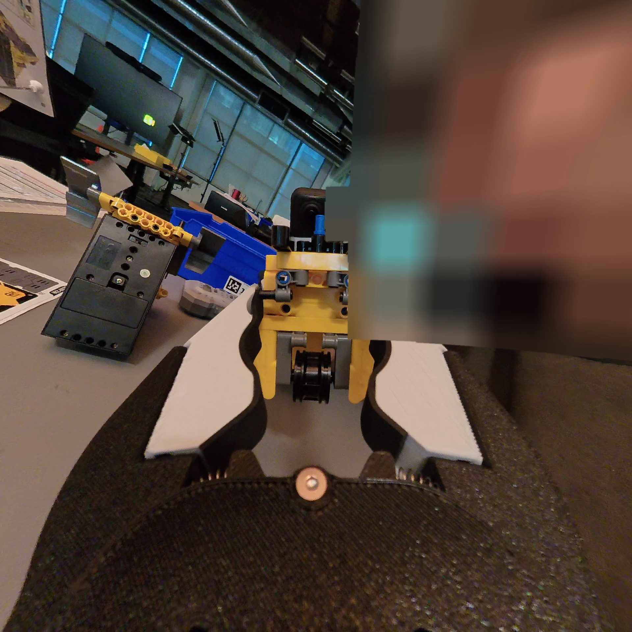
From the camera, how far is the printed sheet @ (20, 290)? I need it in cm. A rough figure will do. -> The distance between the lens and the printed sheet @ (20, 290) is 24 centimeters.
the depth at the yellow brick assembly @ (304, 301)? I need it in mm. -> The yellow brick assembly @ (304, 301) has a depth from the camera of 138 millimeters.
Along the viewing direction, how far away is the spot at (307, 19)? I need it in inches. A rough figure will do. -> Measured from the camera, the spot at (307, 19) is 128 inches away.
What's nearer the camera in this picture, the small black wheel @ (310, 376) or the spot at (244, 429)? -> In the comparison between the small black wheel @ (310, 376) and the spot at (244, 429), the closer to the camera is the spot at (244, 429).
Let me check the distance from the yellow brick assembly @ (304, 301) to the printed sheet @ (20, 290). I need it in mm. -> The Euclidean distance from the yellow brick assembly @ (304, 301) to the printed sheet @ (20, 290) measures 282 millimeters.
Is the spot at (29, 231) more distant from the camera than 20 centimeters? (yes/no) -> Yes
